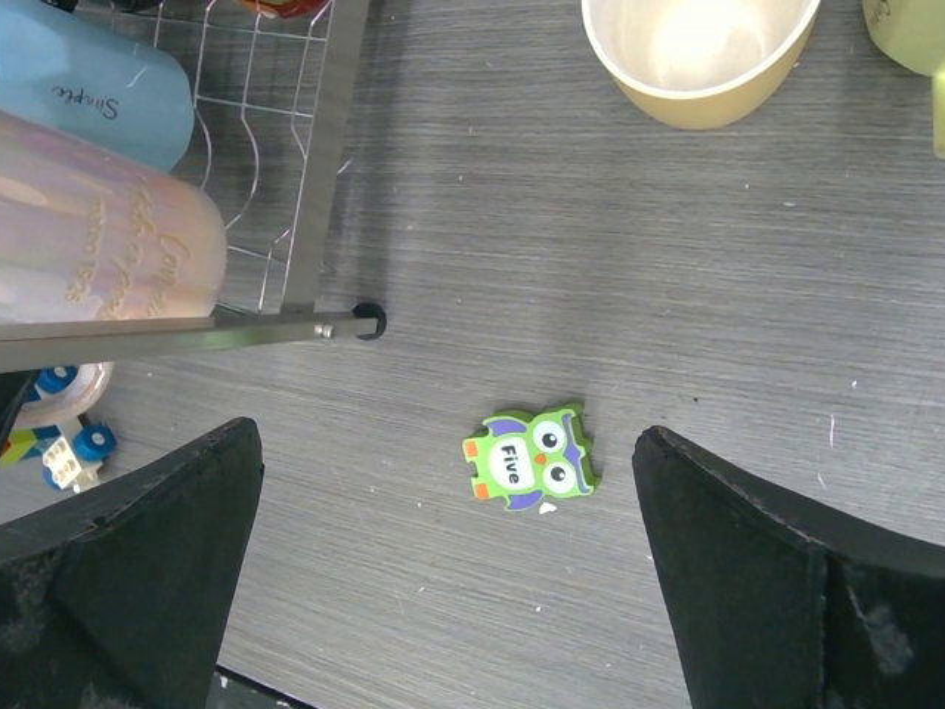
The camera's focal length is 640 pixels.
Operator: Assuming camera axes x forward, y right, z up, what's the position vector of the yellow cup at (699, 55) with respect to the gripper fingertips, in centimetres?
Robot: (16.1, 12.1, 16.8)
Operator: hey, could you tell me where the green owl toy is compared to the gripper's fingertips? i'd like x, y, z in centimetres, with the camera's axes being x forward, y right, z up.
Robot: (20.5, 4.2, -3.0)
